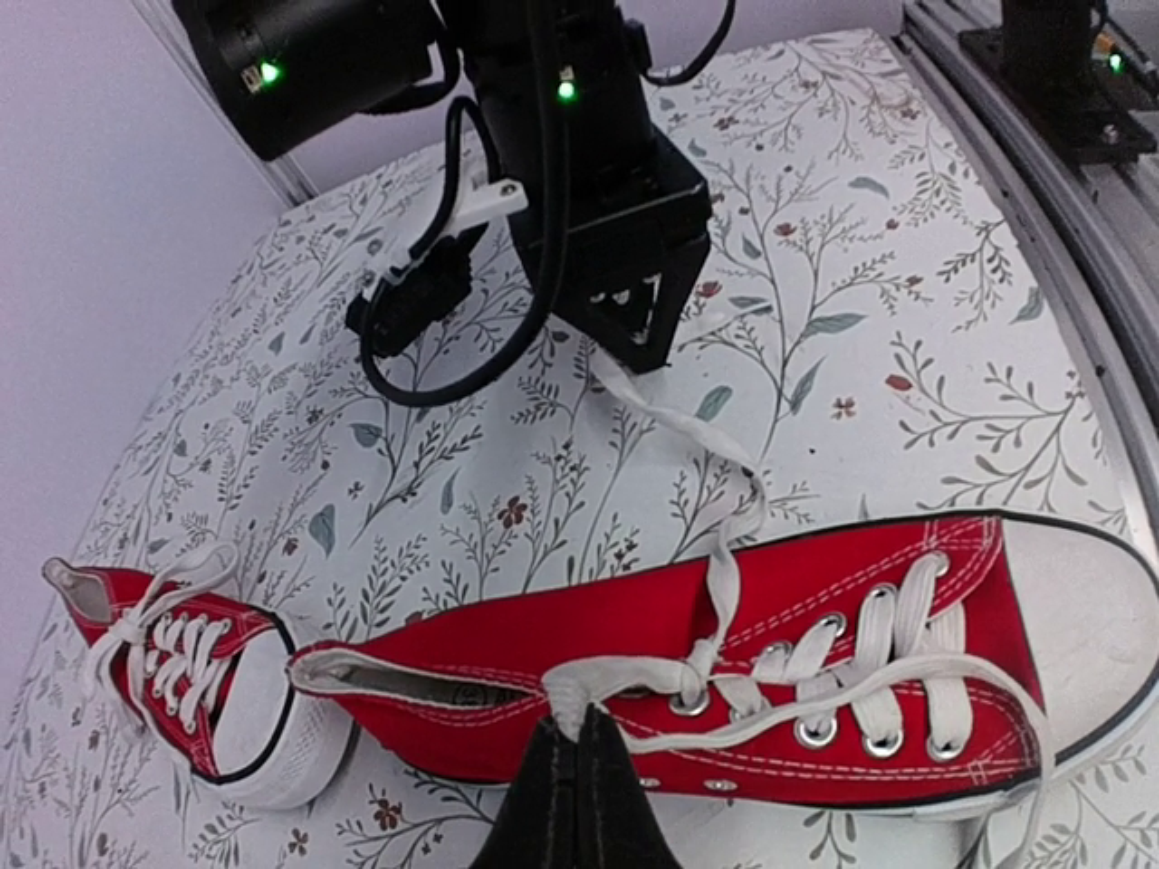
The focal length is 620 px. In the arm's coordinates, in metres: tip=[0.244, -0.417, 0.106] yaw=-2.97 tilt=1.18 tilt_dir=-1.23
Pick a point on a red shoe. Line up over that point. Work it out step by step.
Red shoe: at (194, 659)
Spot straight below the gripper: (657, 773)
Offset right in the image ≈ -0.203 m
Offset up in the image ≈ 0.043 m
Image right, in the arm's axes = (cos(yaw), sin(yaw)) = (cos(-2.97), sin(-2.97)) = (-0.985, -0.171)
Image up, in the arm's axes = (-sin(yaw), cos(yaw)) = (0.171, -0.985)
Move = offset right × image right + offset up × image up = -0.203 × (-0.985, -0.171) + 0.043 × (0.171, -0.985) = (0.207, -0.008) m
Goal = tip + move = (0.244, -0.417) + (0.207, -0.008) = (0.451, -0.425) m
Length of the move = √(0.207² + (-0.008)²) = 0.207 m
Lined up already (within 0.02 m)? 0.207 ≥ 0.02, so no
